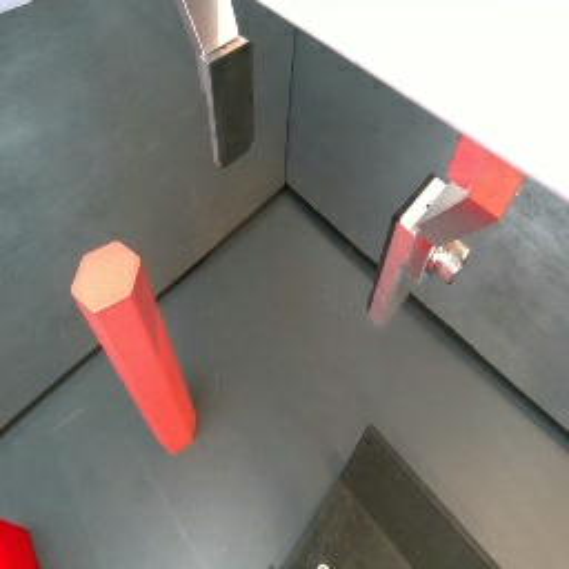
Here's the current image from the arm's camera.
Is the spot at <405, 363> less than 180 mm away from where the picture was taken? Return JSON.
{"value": false}
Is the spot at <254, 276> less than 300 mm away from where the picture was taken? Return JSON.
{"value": false}
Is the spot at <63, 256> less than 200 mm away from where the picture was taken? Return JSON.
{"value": false}
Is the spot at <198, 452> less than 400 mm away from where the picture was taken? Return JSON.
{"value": true}
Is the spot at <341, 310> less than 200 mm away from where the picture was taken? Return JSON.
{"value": false}
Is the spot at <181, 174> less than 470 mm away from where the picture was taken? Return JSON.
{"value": true}
